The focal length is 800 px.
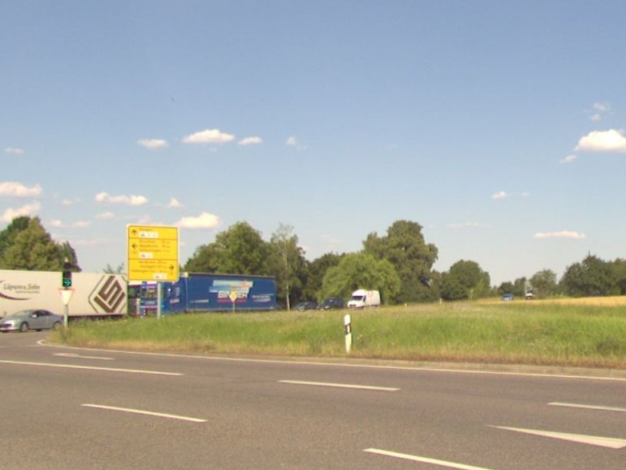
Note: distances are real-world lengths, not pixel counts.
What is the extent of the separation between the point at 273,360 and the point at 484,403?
1059 centimetres

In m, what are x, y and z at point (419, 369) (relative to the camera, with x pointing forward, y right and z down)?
(17.17, 2.33, 2.85)

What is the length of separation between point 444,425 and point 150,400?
540cm

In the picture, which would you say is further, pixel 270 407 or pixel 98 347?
pixel 98 347

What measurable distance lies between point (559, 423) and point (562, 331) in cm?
1027

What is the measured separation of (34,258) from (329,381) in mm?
62518

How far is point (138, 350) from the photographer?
2660 centimetres

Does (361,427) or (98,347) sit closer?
(361,427)

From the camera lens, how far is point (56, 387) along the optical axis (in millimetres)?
15684

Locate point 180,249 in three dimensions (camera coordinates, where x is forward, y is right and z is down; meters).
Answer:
(38.65, -6.05, 0.74)

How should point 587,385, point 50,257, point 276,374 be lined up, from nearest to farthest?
point 587,385 → point 276,374 → point 50,257

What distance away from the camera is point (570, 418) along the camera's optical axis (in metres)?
9.26

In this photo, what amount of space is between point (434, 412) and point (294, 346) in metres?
12.0

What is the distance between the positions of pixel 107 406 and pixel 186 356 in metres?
11.8

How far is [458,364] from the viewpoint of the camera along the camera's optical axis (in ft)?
53.7

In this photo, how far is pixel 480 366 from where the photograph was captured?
1590 cm

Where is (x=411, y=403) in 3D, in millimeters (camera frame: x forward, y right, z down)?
(11294, 1420, 2342)

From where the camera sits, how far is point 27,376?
18.4m

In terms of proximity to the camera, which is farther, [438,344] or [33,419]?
[438,344]

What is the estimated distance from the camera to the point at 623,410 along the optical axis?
31.5 feet

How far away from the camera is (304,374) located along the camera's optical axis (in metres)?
17.1

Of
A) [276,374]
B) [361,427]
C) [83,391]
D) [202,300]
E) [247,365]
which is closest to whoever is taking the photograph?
[361,427]

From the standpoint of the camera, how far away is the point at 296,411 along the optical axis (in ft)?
35.6
